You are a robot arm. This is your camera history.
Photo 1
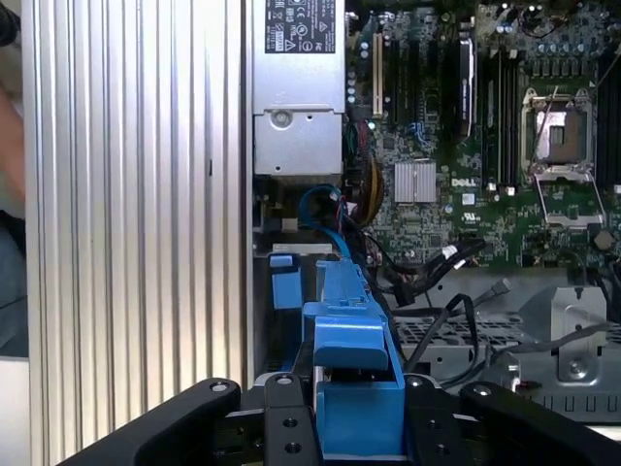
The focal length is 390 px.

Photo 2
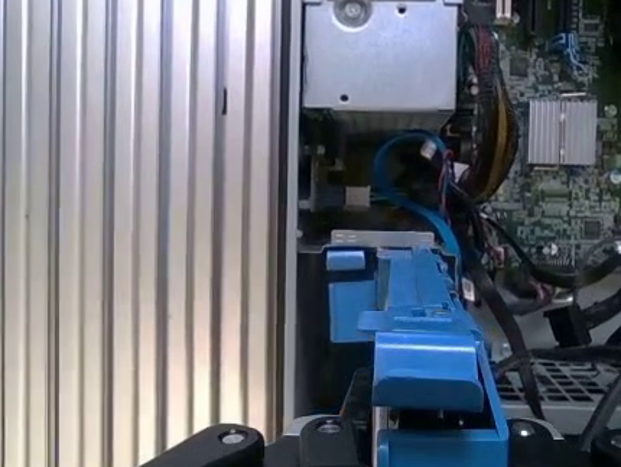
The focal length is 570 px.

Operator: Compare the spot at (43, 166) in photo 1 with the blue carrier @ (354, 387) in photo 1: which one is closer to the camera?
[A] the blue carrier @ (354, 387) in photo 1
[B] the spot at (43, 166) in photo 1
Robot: [A]
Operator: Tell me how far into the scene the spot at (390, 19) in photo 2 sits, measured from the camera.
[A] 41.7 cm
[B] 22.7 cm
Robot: [B]
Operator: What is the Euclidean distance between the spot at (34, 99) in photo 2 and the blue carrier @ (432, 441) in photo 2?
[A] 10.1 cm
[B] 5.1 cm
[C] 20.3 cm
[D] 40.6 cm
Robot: [D]
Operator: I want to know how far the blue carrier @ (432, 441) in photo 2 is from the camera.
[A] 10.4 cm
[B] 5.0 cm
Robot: [A]
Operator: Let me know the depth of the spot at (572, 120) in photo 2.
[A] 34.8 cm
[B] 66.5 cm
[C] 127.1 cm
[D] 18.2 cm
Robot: [A]
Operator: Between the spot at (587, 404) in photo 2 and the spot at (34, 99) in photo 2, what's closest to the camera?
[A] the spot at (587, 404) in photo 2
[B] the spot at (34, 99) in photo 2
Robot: [A]
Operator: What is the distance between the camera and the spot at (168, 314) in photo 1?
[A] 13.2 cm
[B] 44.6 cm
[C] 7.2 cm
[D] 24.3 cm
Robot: [B]
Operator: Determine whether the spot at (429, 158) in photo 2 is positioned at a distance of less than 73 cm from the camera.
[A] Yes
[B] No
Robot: [A]
